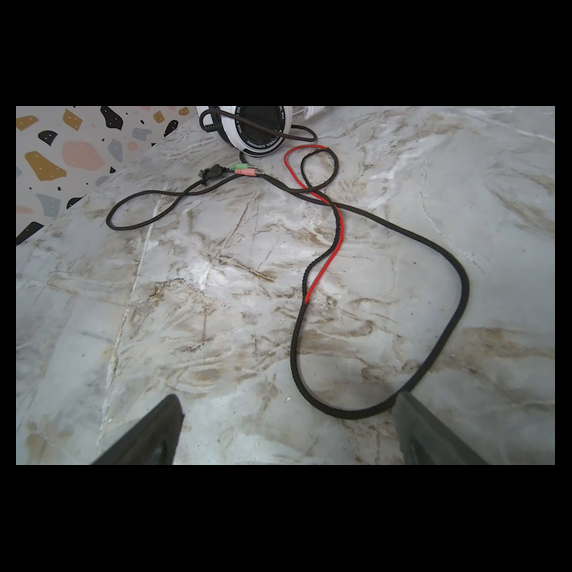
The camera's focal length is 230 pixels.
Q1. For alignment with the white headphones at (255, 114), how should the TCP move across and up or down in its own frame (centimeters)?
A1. Left 3.9 cm and up 12.5 cm

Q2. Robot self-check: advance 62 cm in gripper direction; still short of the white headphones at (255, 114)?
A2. Nope

